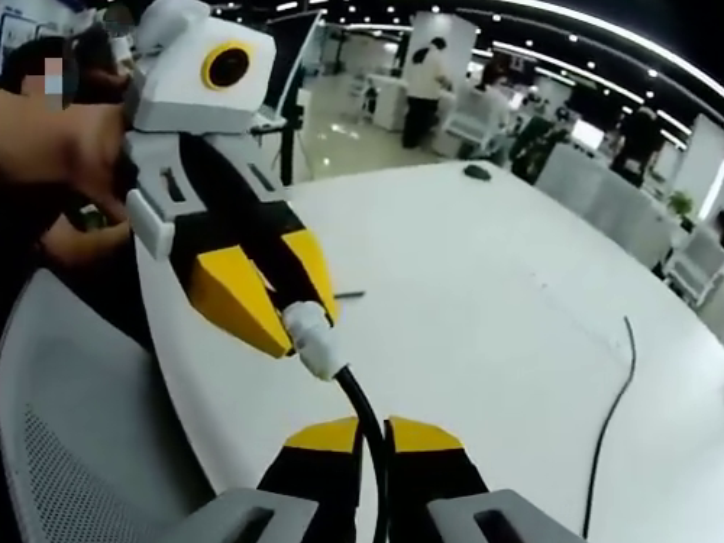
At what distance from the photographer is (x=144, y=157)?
11.0cm

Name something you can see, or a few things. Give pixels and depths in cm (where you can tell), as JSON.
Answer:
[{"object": "cable", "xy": [368, 416]}, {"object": "gland", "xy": [307, 336], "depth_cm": 11.1}]

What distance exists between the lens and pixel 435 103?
3151 millimetres

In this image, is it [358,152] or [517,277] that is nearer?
[517,277]

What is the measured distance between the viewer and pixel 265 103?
1.820ft

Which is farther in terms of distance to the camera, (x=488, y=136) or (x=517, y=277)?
(x=488, y=136)

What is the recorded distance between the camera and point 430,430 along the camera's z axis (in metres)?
0.09

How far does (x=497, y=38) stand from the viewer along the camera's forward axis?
4.37 meters

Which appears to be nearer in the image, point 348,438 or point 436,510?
point 436,510

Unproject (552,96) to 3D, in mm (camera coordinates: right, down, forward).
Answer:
(3349, -3081, 3975)

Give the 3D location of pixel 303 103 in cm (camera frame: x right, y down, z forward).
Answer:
(-40.4, -115.6, 186.0)

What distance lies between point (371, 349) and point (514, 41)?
6749mm

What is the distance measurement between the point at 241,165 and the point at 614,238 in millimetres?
1159

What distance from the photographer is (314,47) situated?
4651 millimetres

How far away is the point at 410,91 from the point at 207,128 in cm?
364.2

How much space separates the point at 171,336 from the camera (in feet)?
1.02

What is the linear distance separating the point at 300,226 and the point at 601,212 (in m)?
1.13

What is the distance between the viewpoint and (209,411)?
0.26 m
